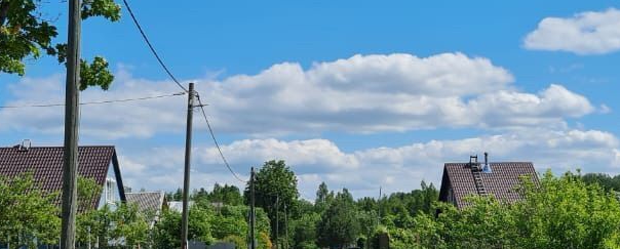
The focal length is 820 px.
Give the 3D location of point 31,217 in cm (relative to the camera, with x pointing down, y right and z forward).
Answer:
(321, -948, 2948)

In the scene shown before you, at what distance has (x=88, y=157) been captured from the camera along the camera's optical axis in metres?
50.7

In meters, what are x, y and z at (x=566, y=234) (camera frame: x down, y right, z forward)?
(3.24, 7.53, 23.39)

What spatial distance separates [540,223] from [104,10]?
14.3 m

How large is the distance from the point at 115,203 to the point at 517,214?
23426 mm

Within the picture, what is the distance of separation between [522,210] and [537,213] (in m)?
1.77

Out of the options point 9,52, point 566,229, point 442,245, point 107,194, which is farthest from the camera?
point 107,194

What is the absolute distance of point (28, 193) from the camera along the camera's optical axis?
34227 millimetres

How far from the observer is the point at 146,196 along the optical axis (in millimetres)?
65630

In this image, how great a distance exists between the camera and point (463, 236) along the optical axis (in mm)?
29399

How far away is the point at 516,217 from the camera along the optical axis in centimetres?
2648

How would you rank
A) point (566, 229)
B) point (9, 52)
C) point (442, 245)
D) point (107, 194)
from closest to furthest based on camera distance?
point (9, 52) < point (566, 229) < point (442, 245) < point (107, 194)

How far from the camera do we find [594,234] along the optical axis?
2347 cm

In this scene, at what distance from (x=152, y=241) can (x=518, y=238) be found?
25421mm

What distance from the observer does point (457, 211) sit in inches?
1246

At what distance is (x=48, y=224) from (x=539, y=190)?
1860cm

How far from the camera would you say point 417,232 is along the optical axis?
3187 cm

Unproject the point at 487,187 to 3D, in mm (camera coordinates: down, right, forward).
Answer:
(4018, 11338, 51341)

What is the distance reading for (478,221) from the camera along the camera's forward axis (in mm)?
29755

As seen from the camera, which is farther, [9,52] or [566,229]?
[566,229]

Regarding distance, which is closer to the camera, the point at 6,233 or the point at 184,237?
the point at 184,237

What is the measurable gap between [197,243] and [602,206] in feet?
94.9
